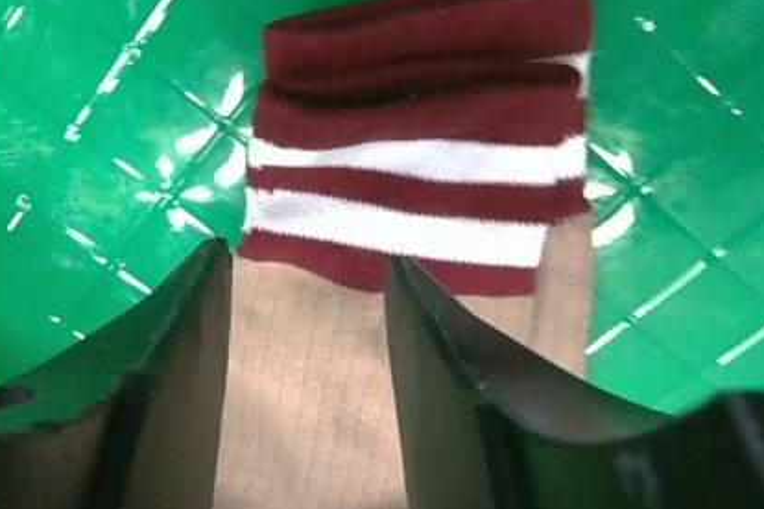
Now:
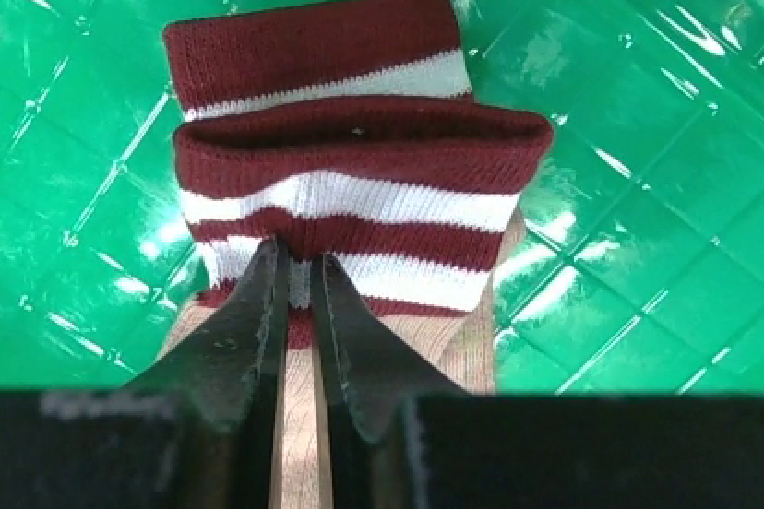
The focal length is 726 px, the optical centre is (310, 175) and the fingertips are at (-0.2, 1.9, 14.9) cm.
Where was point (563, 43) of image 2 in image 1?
[750, 17]
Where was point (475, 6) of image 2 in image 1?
out of view
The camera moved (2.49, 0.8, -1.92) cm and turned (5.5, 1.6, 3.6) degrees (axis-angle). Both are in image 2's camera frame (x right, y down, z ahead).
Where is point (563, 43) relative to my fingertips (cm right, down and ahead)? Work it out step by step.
In image 1: (750, 17)
Lens distortion: small
Corrected for the turn = (750, 17) rotated by (-5.5, -1.6, -3.6) degrees = (707, 65)
Shift in x = 707 - 563 = 144 px
Pixels from centre = 707 - 310 = 397 px
Depth = (focal length * move right - pixels from centre * move ahead) / shift = (726 * 2.49 - 397 * (-1.92)) / 144 = (1807.74 - (-762.24)) / 144 = 2569.98 / 144 = 17.8 cm
Right of the camera = (x - centre x) * depth / focal length = (563 - 310) * 17.8 / 726 = 6.2 cm
Down from the camera = (y - centre y) * depth / focal length = (43 - 175) * 17.8 / 726 = -3.2 cm
From the fingertips = (right, down, depth) - fingertips = (6.2, -3.2, 17.8) - (-0.2, 1.9, 14.9) = (6.4, -5.1, 2.9) cm
Between the fingers? no
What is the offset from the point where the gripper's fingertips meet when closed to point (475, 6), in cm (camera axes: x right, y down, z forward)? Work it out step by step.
In image 1: out of view, so can't triangulate
Depth by eye ~ 17.3 cm
Right of the camera = (x - centre x) * depth / focal length = (475 - 310) * 17.3 / 726 = 3.9 cm
Down from the camera = (y - centre y) * depth / focal length = (6 - 175) * 17.3 / 726 = -4.0 cm
From the fingertips = (right, down, depth) - fingertips = (3.9, -4.0, 17.3) - (-0.2, 1.9, 14.9) = (4.1, -5.9, 2.4) cm
Between the fingers? no
